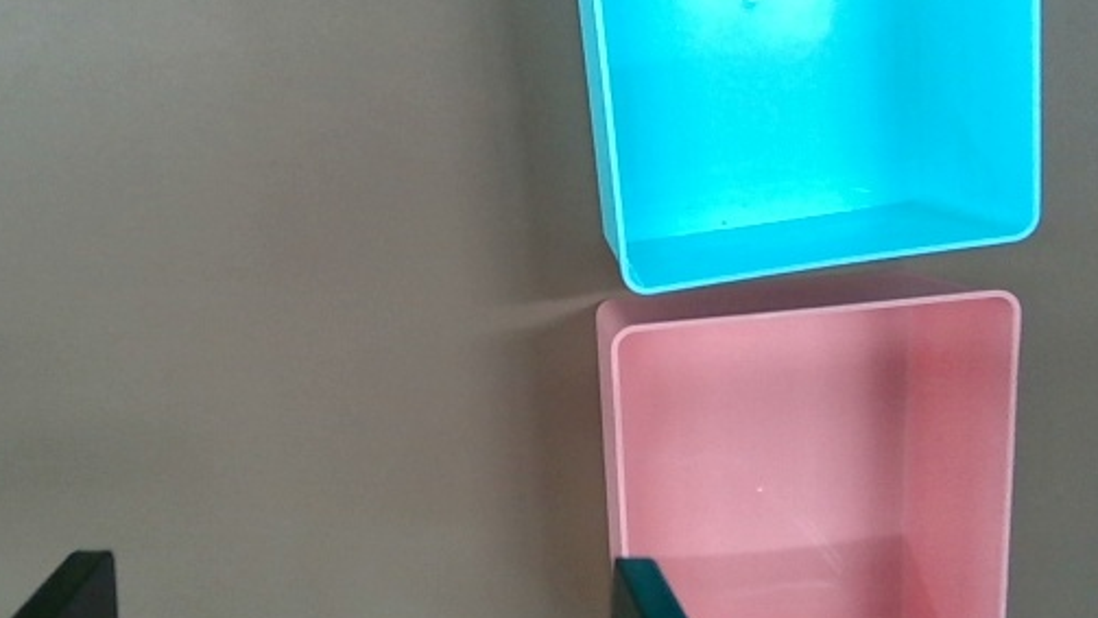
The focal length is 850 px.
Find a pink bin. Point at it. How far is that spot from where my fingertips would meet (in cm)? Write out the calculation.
Where the fingertips would meet: at (373, 575), depth ≈ 16.4 cm
Pink bin: at (808, 433), depth ≈ 60.9 cm
Ahead = object depth − fingertip depth = 60.9 − 16.4 = 44.5 cm
Right of the fingertips ≈ 28.6 cm
Down from the fingertips ≈ 6.0 cm
Total distance = √(ahead² + right² + down²) = √(44.5² + 28.6² + 6.0²) = 53.2 cm
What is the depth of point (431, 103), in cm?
56.7
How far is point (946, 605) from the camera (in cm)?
57.9
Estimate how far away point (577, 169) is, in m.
0.575
